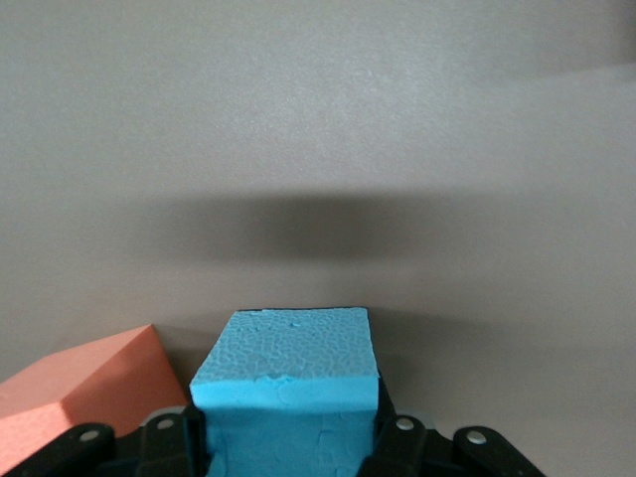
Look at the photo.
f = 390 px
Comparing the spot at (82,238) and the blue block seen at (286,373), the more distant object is the spot at (82,238).
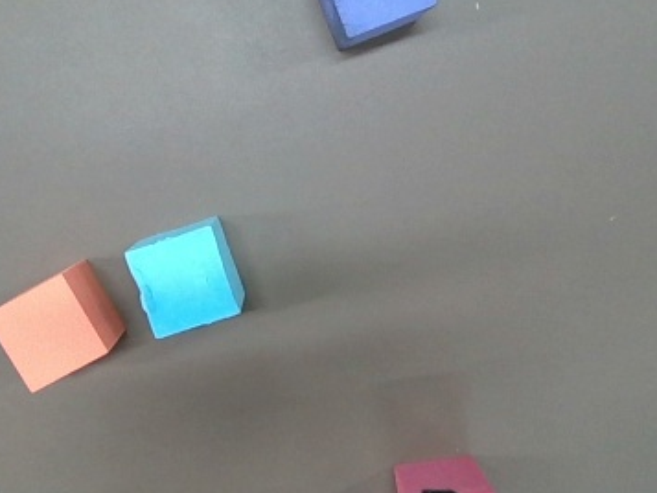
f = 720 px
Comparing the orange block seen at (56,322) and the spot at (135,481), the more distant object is the spot at (135,481).
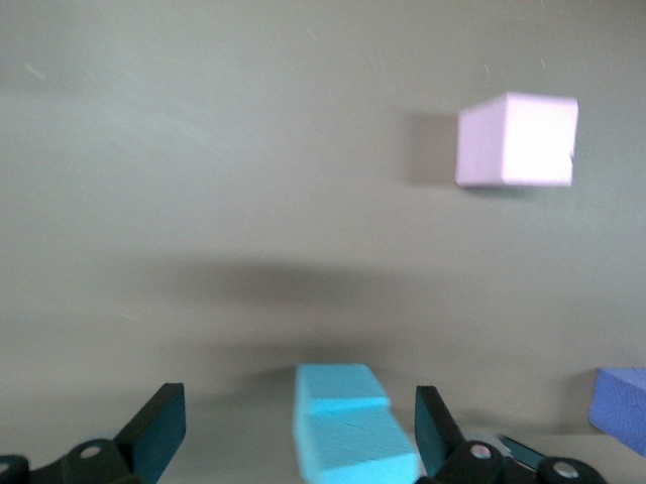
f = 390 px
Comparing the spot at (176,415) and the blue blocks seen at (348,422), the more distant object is the blue blocks seen at (348,422).
